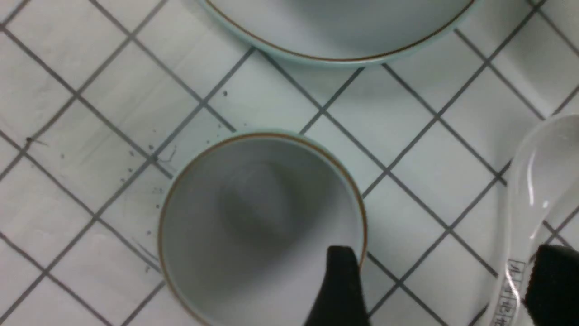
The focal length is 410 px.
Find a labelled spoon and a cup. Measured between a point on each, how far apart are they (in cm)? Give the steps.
Labelled spoon: at (534, 181), depth: about 22.1 cm
Cup: at (257, 217), depth: about 21.6 cm
Difference in the image plane: about 14.9 cm
Depth difference = 22.1 - 21.6 = 0.5 cm
Straight-line distance = sqrt(difference in the image plane^2 + depth difference^2) = sqrt(14.9^2 + 0.5^2) = 14.9 cm
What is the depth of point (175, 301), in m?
0.22
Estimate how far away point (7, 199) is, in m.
0.21
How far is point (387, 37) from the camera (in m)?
0.20
